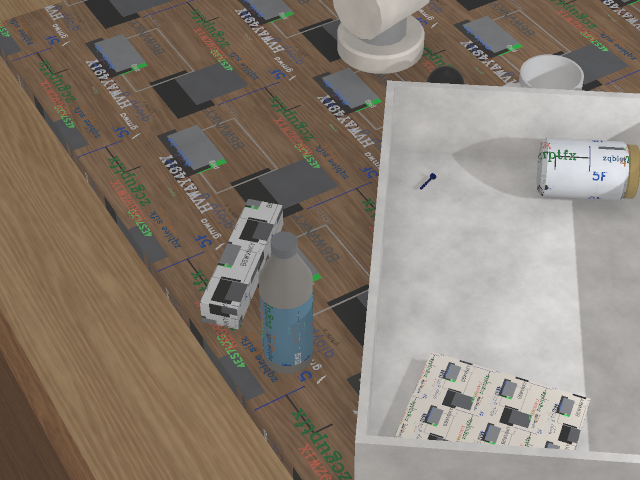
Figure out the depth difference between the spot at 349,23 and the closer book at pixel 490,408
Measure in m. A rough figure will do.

~0.4m.

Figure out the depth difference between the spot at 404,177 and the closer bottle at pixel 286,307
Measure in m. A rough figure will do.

~0.3m.

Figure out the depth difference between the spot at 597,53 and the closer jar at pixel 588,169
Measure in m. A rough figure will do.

~0.3m.

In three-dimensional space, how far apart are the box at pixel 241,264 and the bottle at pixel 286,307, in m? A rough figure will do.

~0.2m.

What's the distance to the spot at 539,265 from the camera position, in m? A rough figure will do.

~1.6m.

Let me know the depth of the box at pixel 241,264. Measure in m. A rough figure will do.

~1.6m.

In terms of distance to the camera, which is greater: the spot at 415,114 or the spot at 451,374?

The spot at 415,114.

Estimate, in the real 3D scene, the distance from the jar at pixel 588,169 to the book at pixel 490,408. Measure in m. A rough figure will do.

~0.4m.

